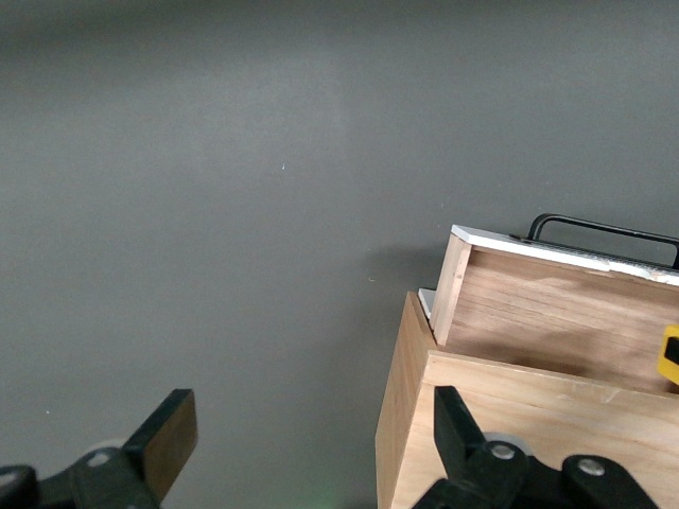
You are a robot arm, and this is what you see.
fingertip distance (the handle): 42.8 centimetres
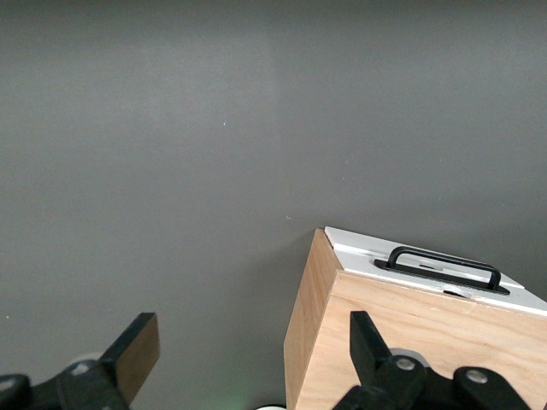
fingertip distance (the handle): 36.1 centimetres
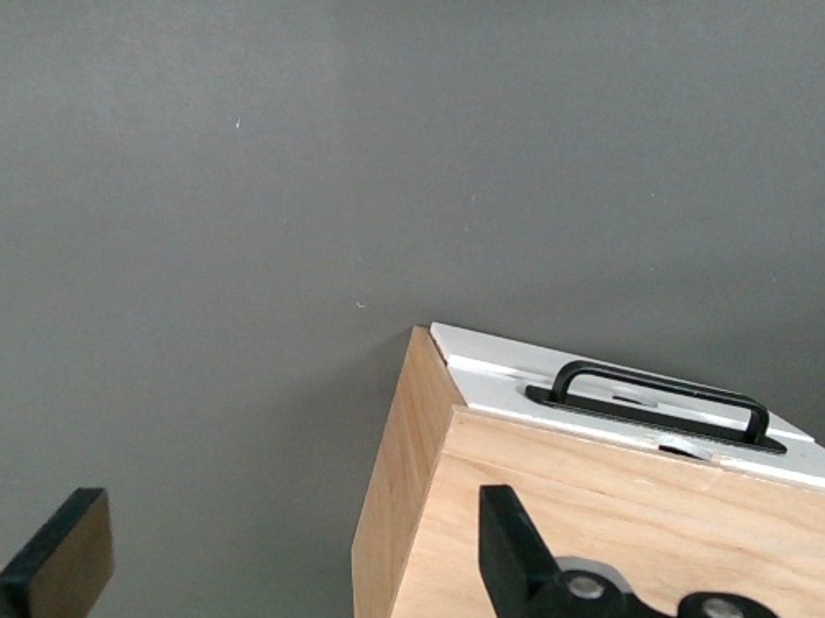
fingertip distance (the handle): 36.1 centimetres
